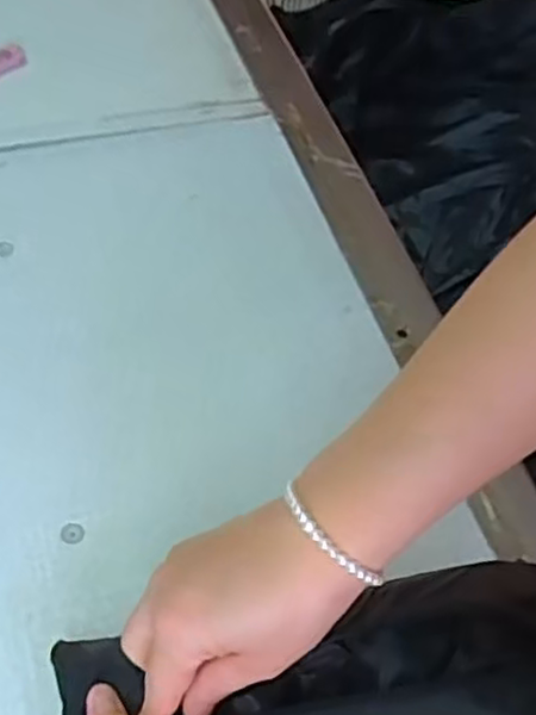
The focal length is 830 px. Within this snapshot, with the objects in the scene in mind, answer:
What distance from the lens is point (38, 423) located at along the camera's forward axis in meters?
0.525

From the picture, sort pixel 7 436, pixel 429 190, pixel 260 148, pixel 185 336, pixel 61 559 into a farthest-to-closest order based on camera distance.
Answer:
pixel 429 190 → pixel 260 148 → pixel 185 336 → pixel 7 436 → pixel 61 559

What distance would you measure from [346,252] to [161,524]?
0.268 meters

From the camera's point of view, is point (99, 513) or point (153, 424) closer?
point (99, 513)

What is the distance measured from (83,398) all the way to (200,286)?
128 millimetres

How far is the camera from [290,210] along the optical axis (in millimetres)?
675

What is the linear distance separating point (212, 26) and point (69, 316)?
1.174ft

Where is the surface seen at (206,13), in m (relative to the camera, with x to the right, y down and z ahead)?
(-0.059, -0.304, 0.827)

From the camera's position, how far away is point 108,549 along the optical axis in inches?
18.43

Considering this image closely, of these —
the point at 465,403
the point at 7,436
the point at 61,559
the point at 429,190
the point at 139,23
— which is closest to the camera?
the point at 465,403

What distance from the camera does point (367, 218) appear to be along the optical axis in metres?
0.675

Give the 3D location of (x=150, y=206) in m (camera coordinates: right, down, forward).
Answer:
(-0.090, -0.110, 0.659)

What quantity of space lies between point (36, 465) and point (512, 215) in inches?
27.79

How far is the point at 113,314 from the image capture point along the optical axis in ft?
1.959

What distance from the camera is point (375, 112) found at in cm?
110.9

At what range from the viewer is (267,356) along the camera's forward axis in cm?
58.7

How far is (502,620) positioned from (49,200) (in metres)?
0.457

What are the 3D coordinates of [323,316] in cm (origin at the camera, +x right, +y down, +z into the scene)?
(3.8, -2.6, 60.7)

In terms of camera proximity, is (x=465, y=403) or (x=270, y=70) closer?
(x=465, y=403)

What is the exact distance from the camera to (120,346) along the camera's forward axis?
0.580 metres

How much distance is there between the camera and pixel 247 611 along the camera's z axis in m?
0.313

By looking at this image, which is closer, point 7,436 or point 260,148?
point 7,436

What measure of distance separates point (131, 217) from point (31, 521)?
0.266m
